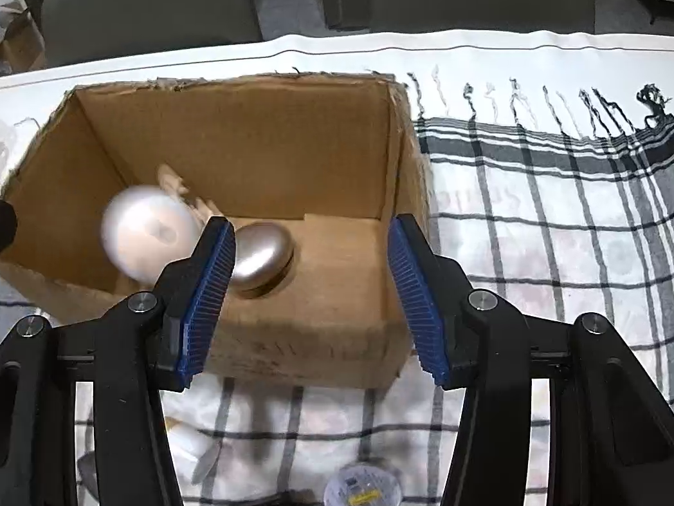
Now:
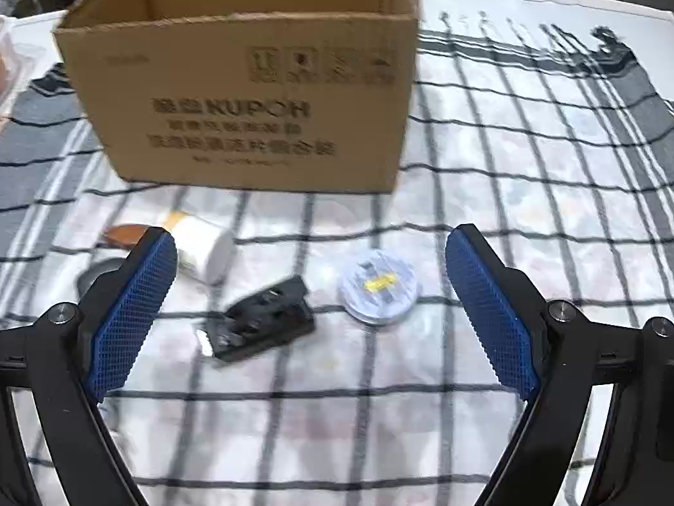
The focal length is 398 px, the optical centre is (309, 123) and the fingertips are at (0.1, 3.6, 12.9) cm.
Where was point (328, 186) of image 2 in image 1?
[319, 378]
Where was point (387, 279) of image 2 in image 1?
[370, 495]
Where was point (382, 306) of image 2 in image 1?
out of view
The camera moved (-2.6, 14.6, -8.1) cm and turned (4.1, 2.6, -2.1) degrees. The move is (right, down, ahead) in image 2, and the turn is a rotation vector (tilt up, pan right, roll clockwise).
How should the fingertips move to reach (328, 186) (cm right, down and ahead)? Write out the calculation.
In image 1: (319, 378)
Lens distortion: too large to triangulate
Depth ≈ 29.0 cm
Right of the camera = (x − centre x) × depth ÷ focal length = (328 − 309) × 29.0 ÷ 398 = 1.4 cm
Down from the camera = (y − centre y) × depth ÷ focal length = (186 − 123) × 29.0 ÷ 398 = 4.6 cm
From the fingertips = (right, down, depth) − fingertips = (1.4, 4.6, 29.0) − (0.1, 3.6, 12.9) = (1.3, 1.0, 16.1) cm
Between the fingers? no
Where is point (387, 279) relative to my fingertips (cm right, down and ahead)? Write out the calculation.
In image 1: (370, 495)
Lens distortion: too large to triangulate
Depth ≈ 22.7 cm
Right of the camera ≈ 4.8 cm
Down from the camera ≈ 9.5 cm
From the fingertips = (right, down, depth) − fingertips = (4.8, 9.5, 22.7) − (0.1, 3.6, 12.9) = (4.7, 5.9, 9.8) cm
Between the fingers? no
